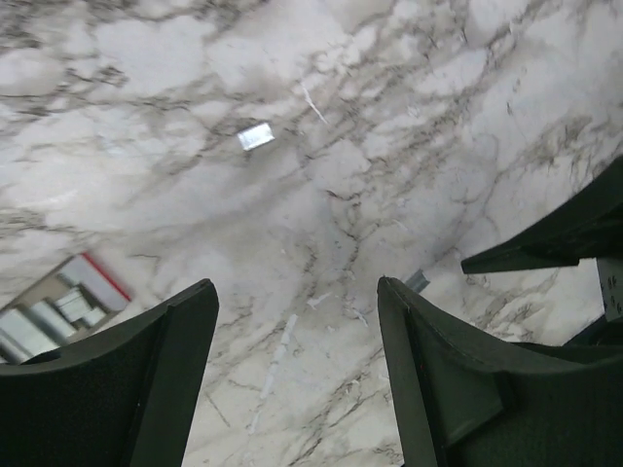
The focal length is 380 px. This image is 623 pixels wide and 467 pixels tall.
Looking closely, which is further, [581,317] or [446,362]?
[581,317]

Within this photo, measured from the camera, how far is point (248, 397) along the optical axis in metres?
0.26

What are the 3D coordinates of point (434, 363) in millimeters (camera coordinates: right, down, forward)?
(26, 27, 83)

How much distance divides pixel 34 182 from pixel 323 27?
19.6cm

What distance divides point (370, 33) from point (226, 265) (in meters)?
0.19

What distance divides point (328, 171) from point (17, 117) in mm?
178

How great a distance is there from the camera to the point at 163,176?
22.5 cm

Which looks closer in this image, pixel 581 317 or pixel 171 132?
pixel 171 132

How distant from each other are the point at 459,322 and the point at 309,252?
17.6 cm

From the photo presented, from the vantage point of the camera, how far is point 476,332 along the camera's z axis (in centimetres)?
9.1

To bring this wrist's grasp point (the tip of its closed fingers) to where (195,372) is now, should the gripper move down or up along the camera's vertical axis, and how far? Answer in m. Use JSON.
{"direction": "down", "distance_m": 0.024}

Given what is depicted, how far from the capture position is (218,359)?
252 mm

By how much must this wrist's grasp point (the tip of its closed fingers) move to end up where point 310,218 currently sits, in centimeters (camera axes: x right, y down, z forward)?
(0.4, -3.2, 11.6)

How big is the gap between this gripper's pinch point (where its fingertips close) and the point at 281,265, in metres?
0.11

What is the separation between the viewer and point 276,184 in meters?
0.25

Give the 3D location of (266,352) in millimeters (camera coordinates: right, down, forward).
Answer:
(-34, 79, 265)

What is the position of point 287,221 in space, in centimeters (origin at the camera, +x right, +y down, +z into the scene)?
(-1.9, -1.2, 25.9)

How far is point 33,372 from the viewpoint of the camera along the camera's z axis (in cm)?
6.0

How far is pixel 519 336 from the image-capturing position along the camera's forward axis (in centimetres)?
36.4

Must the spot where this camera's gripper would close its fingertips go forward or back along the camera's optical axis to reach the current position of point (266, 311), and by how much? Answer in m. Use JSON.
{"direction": "forward", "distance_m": 0.112}

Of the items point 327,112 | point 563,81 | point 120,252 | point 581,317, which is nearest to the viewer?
point 120,252

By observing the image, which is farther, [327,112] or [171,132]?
[327,112]

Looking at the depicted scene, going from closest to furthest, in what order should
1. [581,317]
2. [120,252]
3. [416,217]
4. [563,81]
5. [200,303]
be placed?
1. [200,303]
2. [120,252]
3. [416,217]
4. [563,81]
5. [581,317]

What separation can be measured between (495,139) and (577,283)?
18.7 centimetres

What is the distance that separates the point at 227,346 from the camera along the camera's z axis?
9.99 inches

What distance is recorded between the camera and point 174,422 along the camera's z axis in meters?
0.10

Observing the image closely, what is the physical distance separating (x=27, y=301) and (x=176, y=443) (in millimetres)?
159
